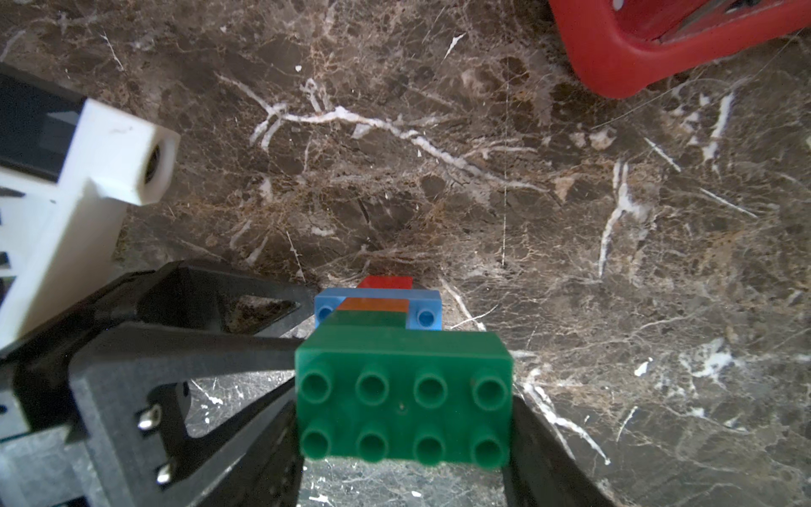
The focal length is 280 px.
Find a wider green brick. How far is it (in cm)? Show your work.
Position in the image: (401, 393)
Edges: (297, 389), (511, 400)
Apparent span = sqrt((511 - 297)^2 + (400 - 389)^2) = 214 px
Actual span: about 6.1 cm
Depth = focal length * actual span / apparent span = 280 * 6.1 / 214 = 8.0 cm
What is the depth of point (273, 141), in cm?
19.3
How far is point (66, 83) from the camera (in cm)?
19.6
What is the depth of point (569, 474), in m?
0.066
